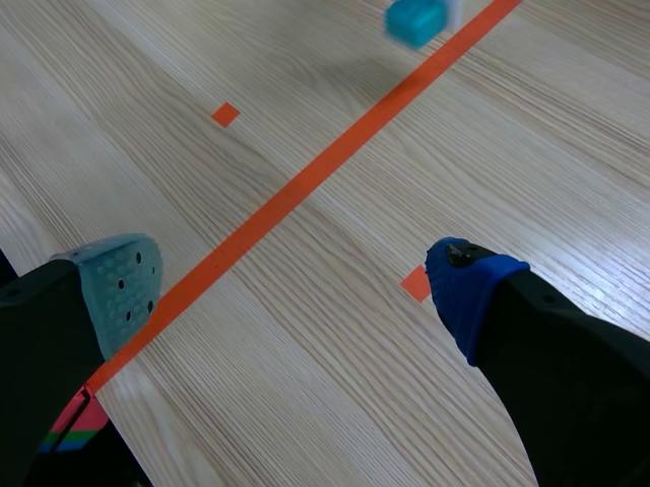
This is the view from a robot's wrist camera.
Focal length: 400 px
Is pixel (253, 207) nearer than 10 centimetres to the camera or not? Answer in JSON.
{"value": false}
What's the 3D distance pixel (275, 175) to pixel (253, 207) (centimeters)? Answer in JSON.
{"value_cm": 3.3}
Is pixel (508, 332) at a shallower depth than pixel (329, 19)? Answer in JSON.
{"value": true}
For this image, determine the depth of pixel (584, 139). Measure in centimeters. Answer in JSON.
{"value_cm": 29.9}
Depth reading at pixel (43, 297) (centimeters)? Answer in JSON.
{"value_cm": 8.0}
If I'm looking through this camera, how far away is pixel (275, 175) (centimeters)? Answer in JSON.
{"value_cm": 31.9}
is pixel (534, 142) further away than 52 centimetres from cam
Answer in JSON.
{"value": false}
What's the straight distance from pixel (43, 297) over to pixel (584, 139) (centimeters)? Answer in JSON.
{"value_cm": 34.5}
